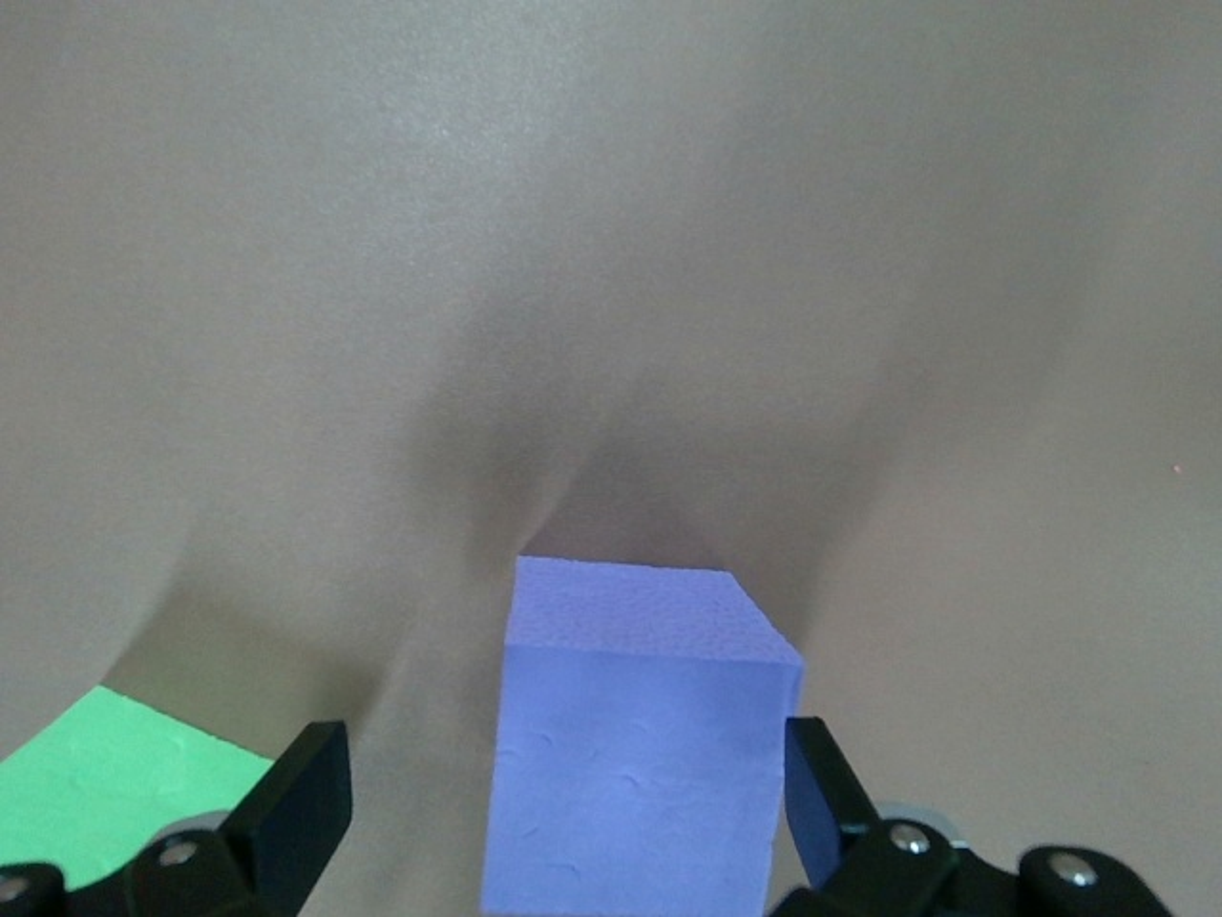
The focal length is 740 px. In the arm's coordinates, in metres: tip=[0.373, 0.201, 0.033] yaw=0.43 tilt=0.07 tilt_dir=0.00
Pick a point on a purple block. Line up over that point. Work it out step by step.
Purple block: pixel (638, 736)
Spot straight below the gripper: (566, 730)
Error right in the image ≈ 0.014 m
Error up in the image ≈ 0.010 m
Image right, in the arm's axes = (cos(yaw), sin(yaw)) = (cos(0.43), sin(0.43)) = (0.909, 0.417)
Image up, in the arm's axes = (-sin(yaw), cos(yaw)) = (-0.417, 0.909)
Move = error right * image right + error up * image up = 0.014 * (0.909, 0.417) + 0.010 * (-0.417, 0.909) = (0.009, 0.015) m
New position = tip + move = (0.373, 0.201) + (0.009, 0.015) = (0.382, 0.216) m
Distance to move = sqrt(0.009^2 + 0.015^2) = 0.017 m
Lined up already (within 0.02 m)? 0.017 < 0.02, so yes
